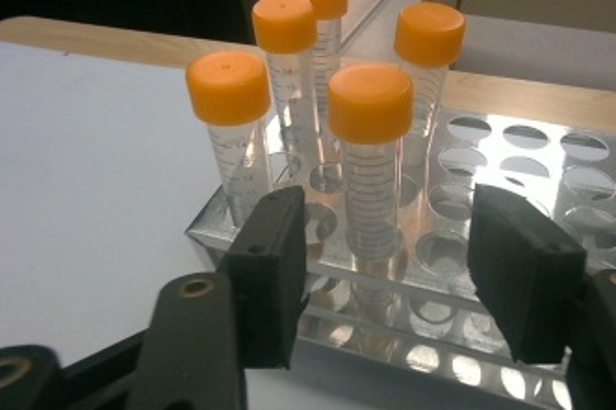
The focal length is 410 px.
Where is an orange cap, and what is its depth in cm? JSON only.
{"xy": [429, 30], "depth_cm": 11.7}
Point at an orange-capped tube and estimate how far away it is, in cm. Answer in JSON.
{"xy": [370, 89], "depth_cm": 9.3}
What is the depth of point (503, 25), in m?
2.115
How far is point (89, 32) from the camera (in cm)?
47.7
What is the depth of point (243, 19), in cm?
139.3
